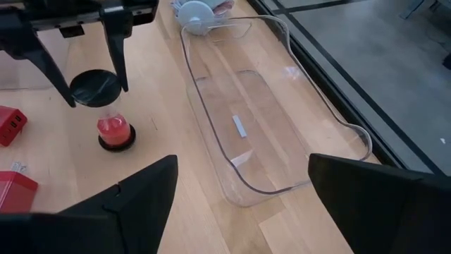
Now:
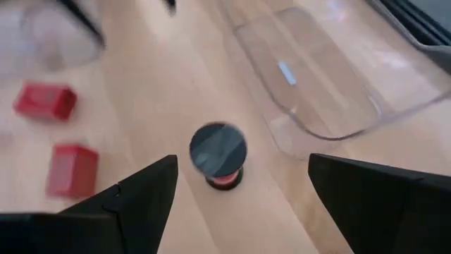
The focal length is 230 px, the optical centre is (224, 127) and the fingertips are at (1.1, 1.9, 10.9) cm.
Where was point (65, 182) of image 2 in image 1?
out of view
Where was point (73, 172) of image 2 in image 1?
[4, 200]
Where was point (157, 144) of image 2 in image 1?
[104, 179]
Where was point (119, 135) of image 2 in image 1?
[66, 166]
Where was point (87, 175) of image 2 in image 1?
[22, 206]
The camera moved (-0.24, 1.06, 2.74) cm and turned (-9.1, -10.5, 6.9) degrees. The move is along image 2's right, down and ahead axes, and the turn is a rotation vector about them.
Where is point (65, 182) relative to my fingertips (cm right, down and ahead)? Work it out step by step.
Match in image 1: out of view, so can't triangulate
Estimated depth: about 23.7 cm
Right of the camera: about -16.6 cm
Down from the camera: about 5.8 cm
From the fingertips = (right, down, depth) - fingertips = (-16.6, 5.8, 23.7) - (1.1, 1.9, 10.9) = (-17.7, 3.9, 12.8) cm
Between the fingers? no
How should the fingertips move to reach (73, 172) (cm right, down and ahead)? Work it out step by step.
Match in image 1: (4, 200)
Lens distortion: small
Without the rotation = (4, 200) rotated by (9.1, 10.5, -6.9) degrees = (86, 174)
Disparity in x = 86 - 73 = 13 px
Pixels from centre = 86 - 224 = -138 px
Depth = (focal length * move right - pixels from centre * move ahead) / disparity = (230 * (-0.24) - (-138) * 2.74) / 13 = (-55.2 - (-378.12)) / 13 = 322.92 / 13 = 24.8 cm
Right of the camera: about -16.5 cm
Down from the camera: about 5.0 cm
From the fingertips = (right, down, depth) - fingertips = (-16.5, 5.0, 24.8) - (1.1, 1.9, 10.9) = (-17.6, 3.1, 13.9) cm
Between the fingers? no
